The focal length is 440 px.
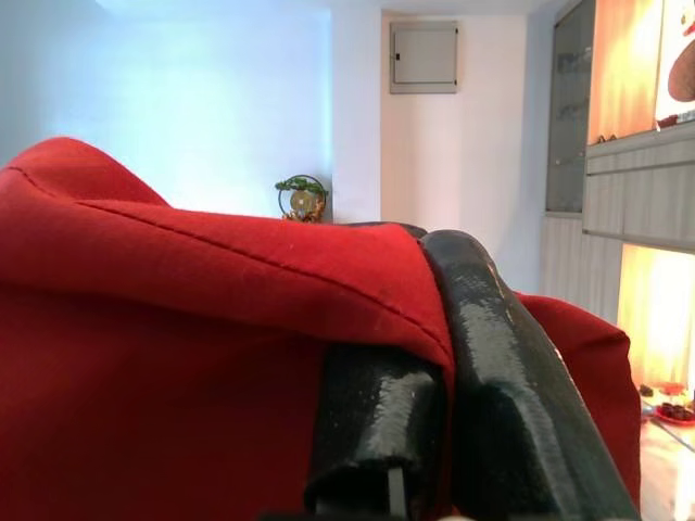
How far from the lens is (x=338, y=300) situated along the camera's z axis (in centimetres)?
5.8

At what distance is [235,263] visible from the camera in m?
0.06

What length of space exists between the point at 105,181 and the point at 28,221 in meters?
0.02

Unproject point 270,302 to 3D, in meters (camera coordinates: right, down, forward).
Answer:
(-0.010, 0.007, 0.061)

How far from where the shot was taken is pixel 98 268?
0.07 metres

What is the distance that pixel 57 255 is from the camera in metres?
0.07

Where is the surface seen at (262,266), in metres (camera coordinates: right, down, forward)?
(-0.012, 0.002, 0.061)

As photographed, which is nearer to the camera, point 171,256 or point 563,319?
point 171,256

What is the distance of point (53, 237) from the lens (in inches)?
2.63

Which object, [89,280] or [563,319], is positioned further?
[563,319]

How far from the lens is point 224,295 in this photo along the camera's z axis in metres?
0.06

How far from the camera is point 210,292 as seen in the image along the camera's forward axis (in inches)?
2.44

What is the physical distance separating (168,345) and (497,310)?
0.05 meters

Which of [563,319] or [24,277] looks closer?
[24,277]

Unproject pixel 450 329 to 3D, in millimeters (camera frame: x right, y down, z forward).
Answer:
(14, 10, 61)

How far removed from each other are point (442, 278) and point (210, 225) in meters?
0.04

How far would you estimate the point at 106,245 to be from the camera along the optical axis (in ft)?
0.21

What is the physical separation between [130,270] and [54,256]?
1.3cm

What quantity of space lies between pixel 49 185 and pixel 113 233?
0.080ft

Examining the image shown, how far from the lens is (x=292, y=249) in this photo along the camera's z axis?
0.06 meters
